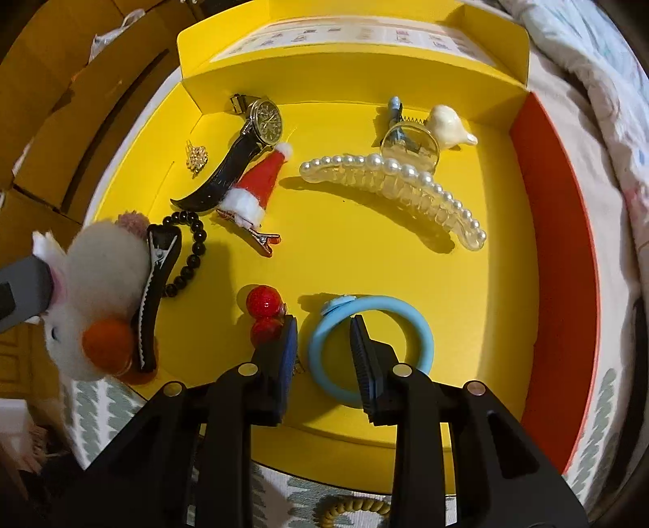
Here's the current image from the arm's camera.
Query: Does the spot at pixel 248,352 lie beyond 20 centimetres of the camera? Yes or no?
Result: no
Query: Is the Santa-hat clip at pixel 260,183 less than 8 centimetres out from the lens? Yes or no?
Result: no
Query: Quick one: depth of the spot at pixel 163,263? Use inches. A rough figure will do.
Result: 3 inches
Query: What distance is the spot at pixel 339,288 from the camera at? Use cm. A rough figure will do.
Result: 14 centimetres
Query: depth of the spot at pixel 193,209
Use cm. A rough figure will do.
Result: 16 centimetres
